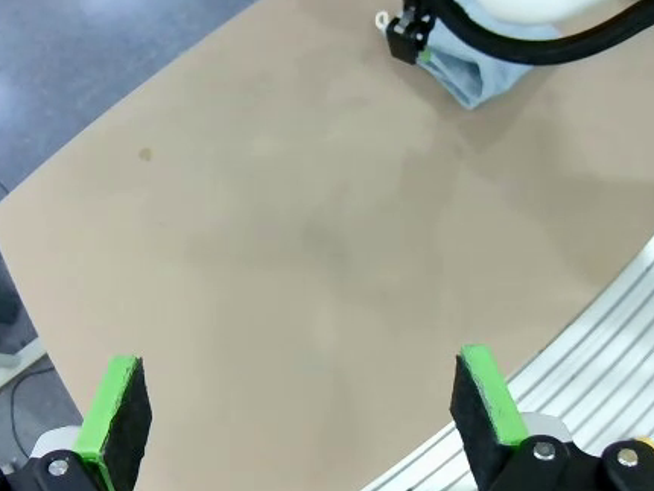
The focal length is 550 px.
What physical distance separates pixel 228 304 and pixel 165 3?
163.6cm

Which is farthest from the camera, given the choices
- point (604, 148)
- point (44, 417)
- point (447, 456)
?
point (44, 417)

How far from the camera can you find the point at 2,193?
175.1 cm

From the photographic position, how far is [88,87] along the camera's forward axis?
5.936ft

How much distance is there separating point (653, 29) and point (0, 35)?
2.353m

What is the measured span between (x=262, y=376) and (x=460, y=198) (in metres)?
0.306

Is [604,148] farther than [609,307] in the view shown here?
No

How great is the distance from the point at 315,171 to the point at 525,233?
26.1cm

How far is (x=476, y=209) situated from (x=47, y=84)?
5.961 feet

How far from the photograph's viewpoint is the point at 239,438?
59.7 cm

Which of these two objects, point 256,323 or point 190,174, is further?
point 190,174

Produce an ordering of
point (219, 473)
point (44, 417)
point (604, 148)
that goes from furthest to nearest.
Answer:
point (44, 417) → point (604, 148) → point (219, 473)

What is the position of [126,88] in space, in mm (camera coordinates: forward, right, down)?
(1784, -696, -542)

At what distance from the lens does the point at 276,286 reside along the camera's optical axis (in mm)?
636

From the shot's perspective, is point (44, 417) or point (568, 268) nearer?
point (568, 268)

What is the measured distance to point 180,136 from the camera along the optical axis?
2.299 feet

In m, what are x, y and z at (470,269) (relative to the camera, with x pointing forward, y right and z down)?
(0.613, 0.163, 0.029)

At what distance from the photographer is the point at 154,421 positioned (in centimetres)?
61.0

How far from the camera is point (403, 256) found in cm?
62.6

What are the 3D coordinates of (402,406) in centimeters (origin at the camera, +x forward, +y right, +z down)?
(58.5, 8.3, 17.7)

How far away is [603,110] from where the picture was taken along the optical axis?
2.093 feet

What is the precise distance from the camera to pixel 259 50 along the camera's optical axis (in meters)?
0.719

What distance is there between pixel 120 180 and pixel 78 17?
5.335 feet
